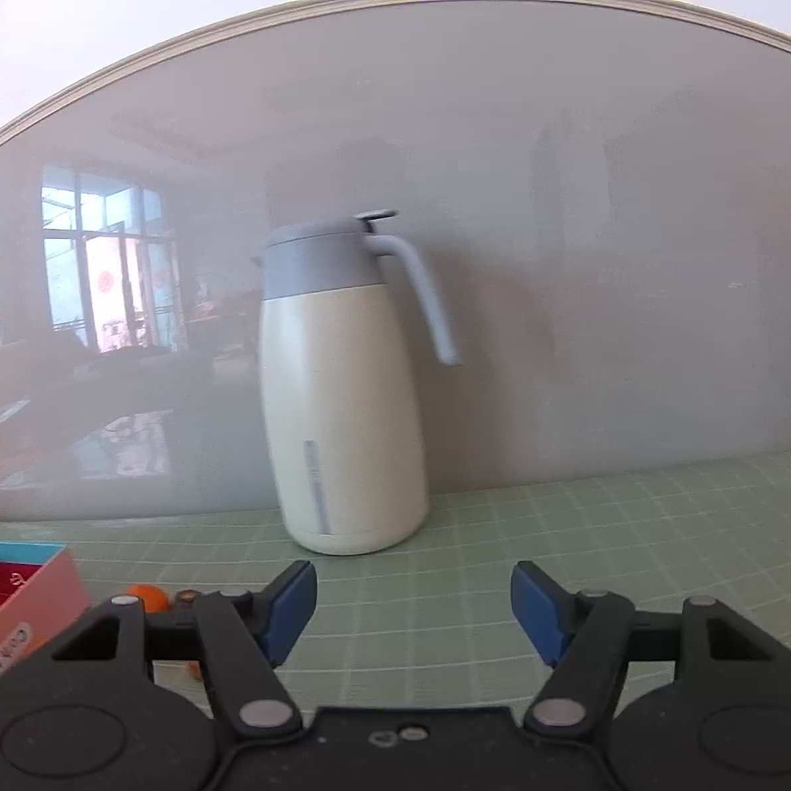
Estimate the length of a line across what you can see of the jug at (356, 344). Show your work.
Physical size ≈ 25.4 cm
Endpoints: (342, 218), (380, 548)
Size in pixels = sqrt((380 - 342)^2 + (548 - 218)^2) = 332 px
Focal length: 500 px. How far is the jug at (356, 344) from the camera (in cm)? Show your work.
Distance = focal length * physical size / size in pixels = 500 * 25.4 / 332 = 38.3 cm
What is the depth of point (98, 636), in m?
0.07
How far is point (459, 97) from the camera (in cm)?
39.1
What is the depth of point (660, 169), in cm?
40.2
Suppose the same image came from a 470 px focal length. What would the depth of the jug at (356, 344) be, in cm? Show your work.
Distance = focal length * physical size / size in pixels = 470 * 25.4 / 332 = 36.0 cm
